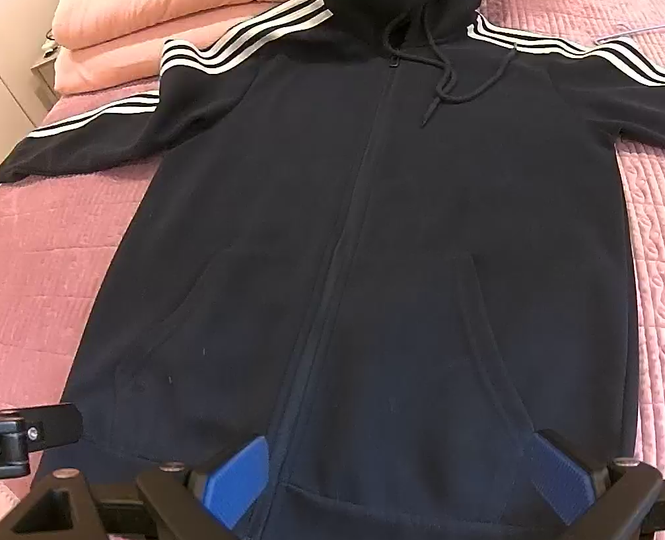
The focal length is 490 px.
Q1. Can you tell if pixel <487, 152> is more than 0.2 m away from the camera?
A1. yes

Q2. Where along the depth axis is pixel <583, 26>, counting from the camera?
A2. 0.525 m

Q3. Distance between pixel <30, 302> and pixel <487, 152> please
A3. 0.500 m

